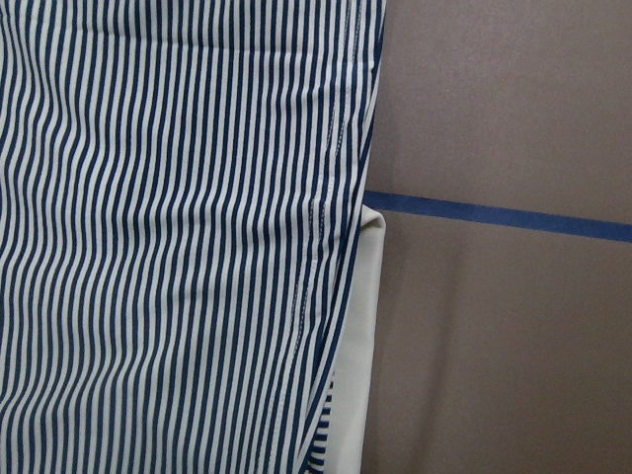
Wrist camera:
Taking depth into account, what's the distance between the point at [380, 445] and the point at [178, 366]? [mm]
119 millimeters
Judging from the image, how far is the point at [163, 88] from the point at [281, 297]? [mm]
139 millimeters
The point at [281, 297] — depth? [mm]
251 millimeters
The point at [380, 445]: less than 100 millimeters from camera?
No
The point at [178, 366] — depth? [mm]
251 millimeters
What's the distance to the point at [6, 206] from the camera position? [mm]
261 millimeters
